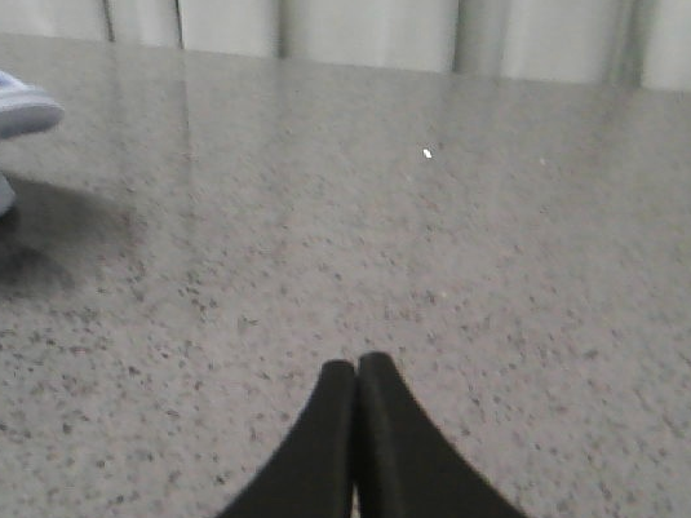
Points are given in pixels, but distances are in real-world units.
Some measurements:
The spot at pixel 249,455 and the spot at pixel 262,168 are 22 centimetres apart.
The spot at pixel 376,186 and the spot at pixel 641,438 are 20 centimetres apart.
The spot at pixel 85,21 and the spot at pixel 322,324 are 51 centimetres apart.
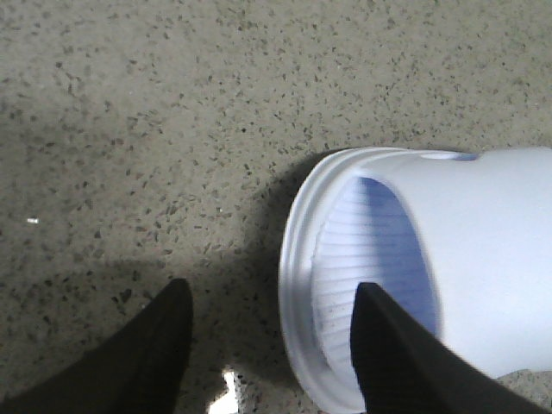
The spot at pixel 517,360 and the spot at pixel 20,227 are 16 centimetres apart.
The spot at pixel 425,322 and the spot at pixel 147,341 are 9 centimetres apart.
The spot at pixel 435,203 and the spot at pixel 498,308 are 4 centimetres apart.
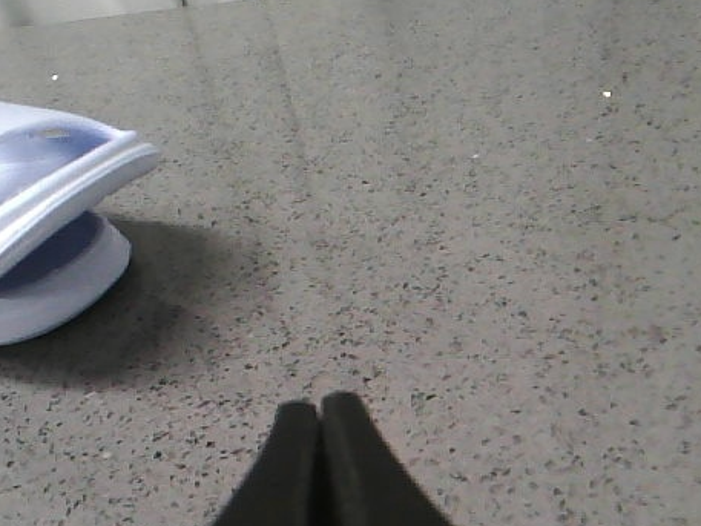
The spot at pixel 431,424 and the spot at pixel 201,190 are 19 centimetres apart.
The spot at pixel 434,180 and the spot at pixel 125,213 are 15 centimetres apart.
The spot at pixel 157,431 and the spot at pixel 259,169 are 17 centimetres apart.
